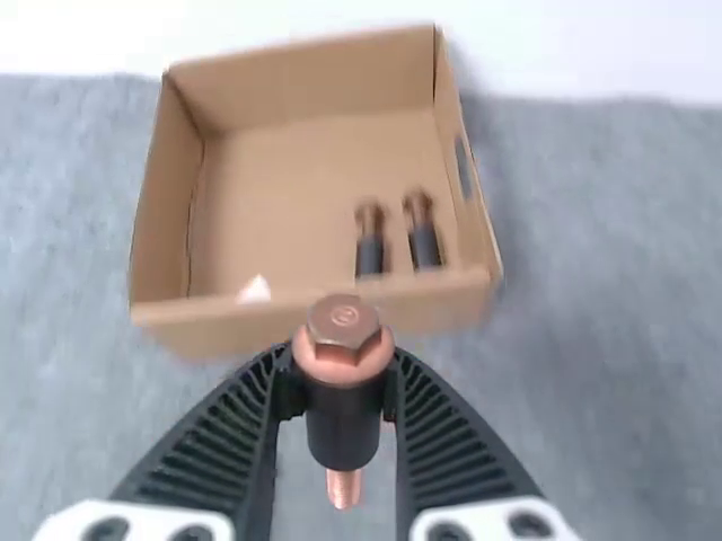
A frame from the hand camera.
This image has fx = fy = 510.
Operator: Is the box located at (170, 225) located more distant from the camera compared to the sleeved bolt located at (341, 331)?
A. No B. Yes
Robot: B
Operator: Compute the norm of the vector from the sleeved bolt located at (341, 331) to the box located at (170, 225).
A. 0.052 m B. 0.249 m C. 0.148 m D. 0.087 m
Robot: B
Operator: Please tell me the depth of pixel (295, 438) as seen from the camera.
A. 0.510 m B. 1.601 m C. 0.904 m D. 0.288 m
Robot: D
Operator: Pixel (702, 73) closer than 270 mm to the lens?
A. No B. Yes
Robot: A
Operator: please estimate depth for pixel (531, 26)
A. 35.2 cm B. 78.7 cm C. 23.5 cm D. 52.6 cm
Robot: A
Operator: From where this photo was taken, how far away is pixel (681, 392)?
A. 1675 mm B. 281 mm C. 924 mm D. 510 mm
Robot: B
